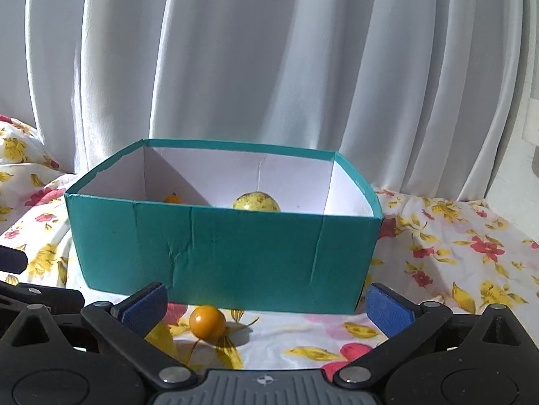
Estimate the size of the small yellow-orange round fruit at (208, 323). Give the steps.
True span ≈ 3.3 cm
Edges: (189, 315), (226, 331)
Apparent span = √((226 - 189)² + (331 - 315)²) = 40 px
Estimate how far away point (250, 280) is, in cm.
26.0
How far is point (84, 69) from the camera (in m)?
0.431
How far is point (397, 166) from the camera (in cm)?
54.9
